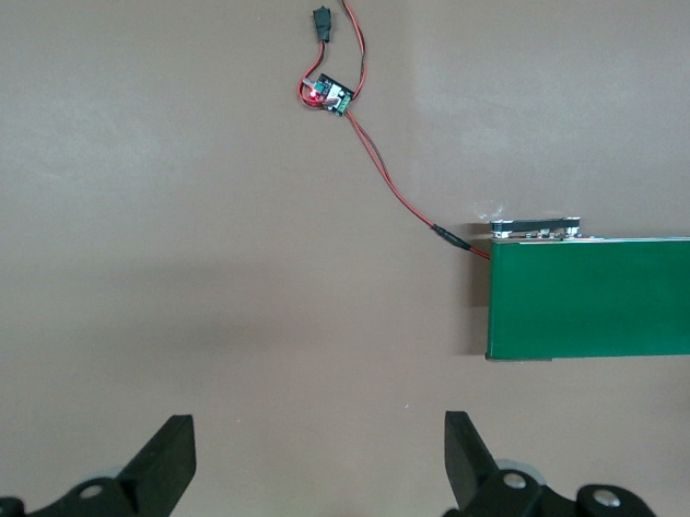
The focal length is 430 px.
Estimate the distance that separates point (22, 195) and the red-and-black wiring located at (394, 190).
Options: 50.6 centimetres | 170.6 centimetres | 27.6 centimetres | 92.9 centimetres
50.6 centimetres
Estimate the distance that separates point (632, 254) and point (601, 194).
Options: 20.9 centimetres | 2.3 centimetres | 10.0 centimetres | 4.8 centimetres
10.0 centimetres
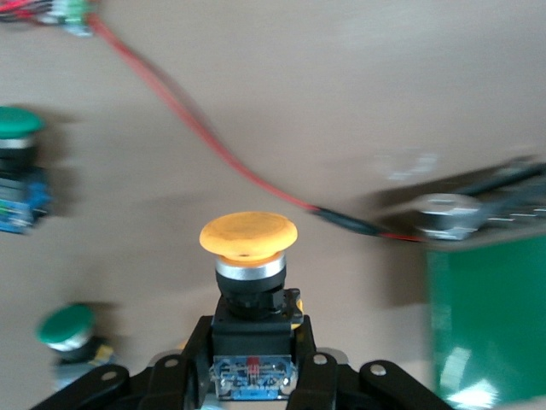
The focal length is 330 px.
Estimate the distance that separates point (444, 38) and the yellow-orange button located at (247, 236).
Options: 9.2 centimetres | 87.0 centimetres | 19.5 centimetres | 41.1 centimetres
19.5 centimetres
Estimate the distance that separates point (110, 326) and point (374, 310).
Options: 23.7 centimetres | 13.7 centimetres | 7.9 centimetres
23.7 centimetres
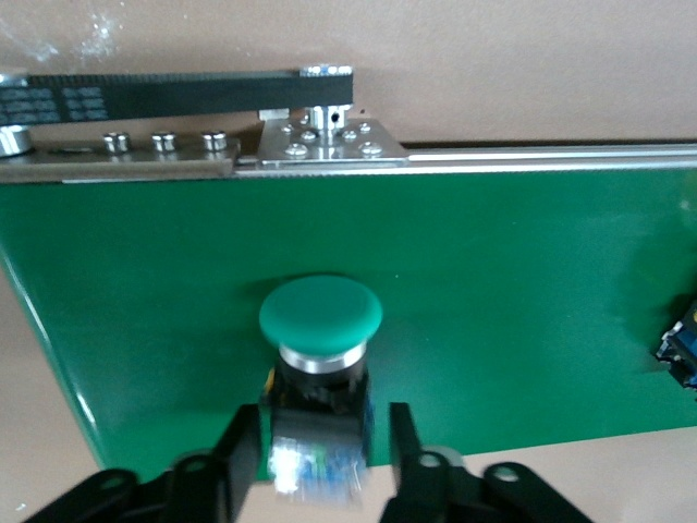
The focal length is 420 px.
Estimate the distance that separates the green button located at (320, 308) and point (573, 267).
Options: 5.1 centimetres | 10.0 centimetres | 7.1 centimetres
10.0 centimetres
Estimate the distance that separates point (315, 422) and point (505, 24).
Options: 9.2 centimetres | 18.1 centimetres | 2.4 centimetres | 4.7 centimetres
18.1 centimetres
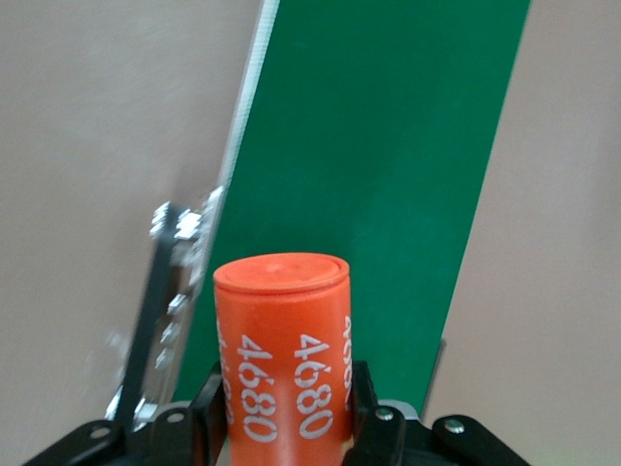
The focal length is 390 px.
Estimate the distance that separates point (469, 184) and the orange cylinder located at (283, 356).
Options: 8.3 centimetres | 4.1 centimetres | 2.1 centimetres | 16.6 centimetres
16.6 centimetres
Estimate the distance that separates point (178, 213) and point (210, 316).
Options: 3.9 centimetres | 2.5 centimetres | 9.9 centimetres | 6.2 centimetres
6.2 centimetres
